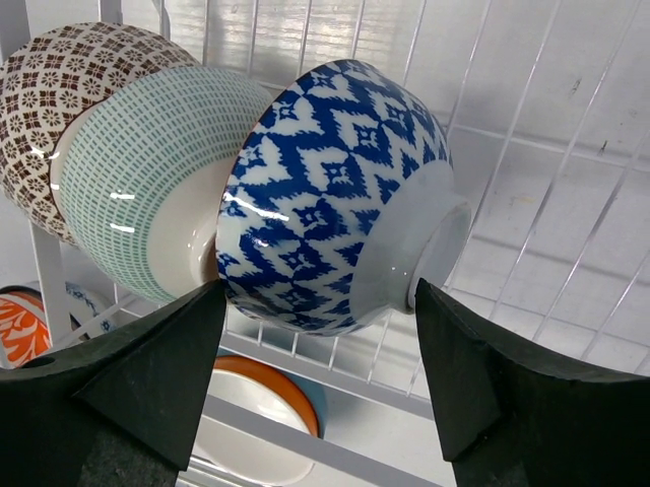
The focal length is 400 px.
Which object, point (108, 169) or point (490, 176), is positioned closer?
point (108, 169)

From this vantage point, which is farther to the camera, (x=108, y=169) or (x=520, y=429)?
(x=108, y=169)

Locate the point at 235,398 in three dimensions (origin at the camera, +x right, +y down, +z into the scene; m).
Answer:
(-0.084, 0.135, 0.343)

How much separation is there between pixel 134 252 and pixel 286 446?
0.137 meters

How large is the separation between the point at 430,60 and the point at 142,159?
0.161 meters

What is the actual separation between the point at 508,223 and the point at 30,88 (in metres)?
0.244

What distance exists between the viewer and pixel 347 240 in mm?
117

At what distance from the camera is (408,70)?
0.221 meters

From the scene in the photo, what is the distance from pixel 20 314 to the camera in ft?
1.154

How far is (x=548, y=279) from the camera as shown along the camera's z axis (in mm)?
246

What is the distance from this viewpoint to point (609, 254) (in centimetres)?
23.0

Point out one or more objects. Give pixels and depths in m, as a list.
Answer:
- blue bowl [335,193]: 0.113 m
- green bowl [152,193]: 0.136 m
- brown bowl [61,101]: 0.151 m

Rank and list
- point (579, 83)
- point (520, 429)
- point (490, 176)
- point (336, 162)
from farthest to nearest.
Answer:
point (490, 176) > point (579, 83) > point (336, 162) > point (520, 429)

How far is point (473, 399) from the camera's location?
0.087m

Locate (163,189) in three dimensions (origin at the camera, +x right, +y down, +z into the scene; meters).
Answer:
(-0.058, -0.018, 0.135)

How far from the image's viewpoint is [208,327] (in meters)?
0.131

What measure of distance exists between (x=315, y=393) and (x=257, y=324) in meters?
0.073

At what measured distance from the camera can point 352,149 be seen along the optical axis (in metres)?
0.114
